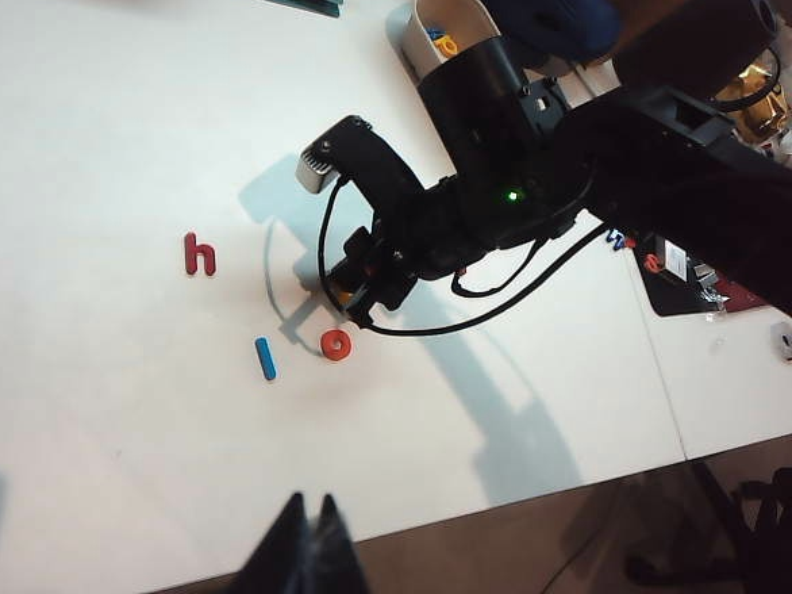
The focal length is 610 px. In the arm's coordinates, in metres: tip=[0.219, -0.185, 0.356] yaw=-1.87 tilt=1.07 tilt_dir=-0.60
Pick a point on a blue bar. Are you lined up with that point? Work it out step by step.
Blue bar: at (261, 344)
Spot straight below the gripper: (70, 571)
Gap right in the image: about 0.093 m
Gap up in the image: about 0.154 m
Image right, in the arm's axes = (cos(yaw), sin(yaw)) = (cos(-1.87), sin(-1.87)) = (-0.295, -0.956)
Image up, in the arm's axes = (-sin(yaw), cos(yaw)) = (0.956, -0.295)
Move = gap right * image right + gap up * image up = 0.093 * (-0.295, -0.956) + 0.154 * (0.956, -0.295) = (0.120, -0.134) m
New position = tip + move = (0.219, -0.185) + (0.120, -0.134) = (0.339, -0.319) m
Distance to move = sqrt(0.120^2 + (-0.134)^2) = 0.180 m
Lined up (within 0.02 m)? 0.180 >= 0.02, so no
